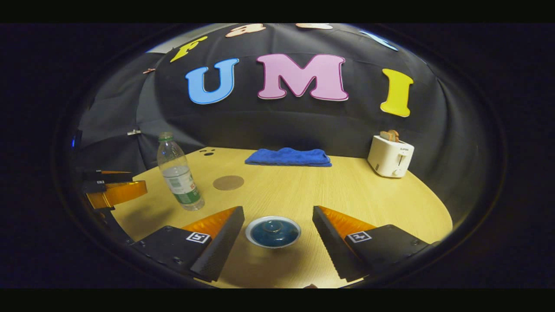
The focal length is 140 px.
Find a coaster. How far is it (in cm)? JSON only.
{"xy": [228, 182], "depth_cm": 43.0}
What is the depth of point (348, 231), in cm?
8.3
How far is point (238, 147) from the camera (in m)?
0.742
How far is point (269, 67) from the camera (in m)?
0.489
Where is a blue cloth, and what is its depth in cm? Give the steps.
Position in the image: (288, 157)
Edges: (250, 155), (328, 157)
Size in pixels = √((328 - 250)² + (157 - 155)²) = 78 px
Actual size ≈ 34.0 cm
Depth = focal length × actual size / size in pixels = 140 × 34.0 / 78 = 61.0 cm
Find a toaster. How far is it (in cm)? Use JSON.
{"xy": [390, 154], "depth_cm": 36.9}
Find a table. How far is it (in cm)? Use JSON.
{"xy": [303, 191], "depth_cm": 37.6}
